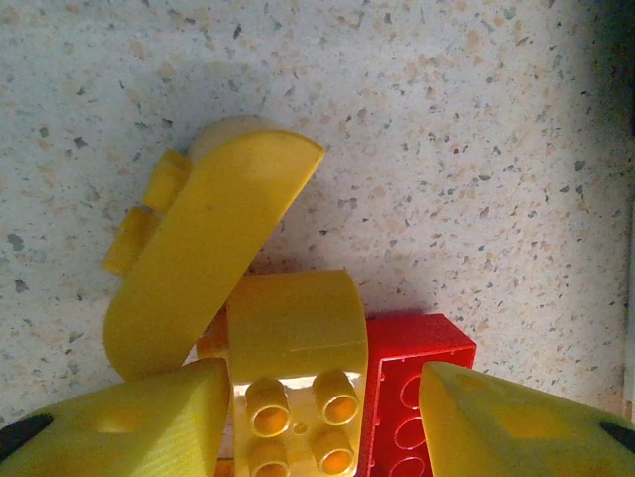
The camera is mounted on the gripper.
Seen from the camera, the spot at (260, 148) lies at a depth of 7.4 centimetres.
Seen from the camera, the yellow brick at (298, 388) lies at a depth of 8.6 centimetres.
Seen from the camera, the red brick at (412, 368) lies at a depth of 10.9 centimetres.
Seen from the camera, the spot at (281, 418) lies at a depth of 8.5 centimetres.
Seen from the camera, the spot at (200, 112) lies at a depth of 9.6 centimetres.
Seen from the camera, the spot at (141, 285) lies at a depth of 7.4 centimetres.
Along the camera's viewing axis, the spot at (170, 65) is 9.1 centimetres out.
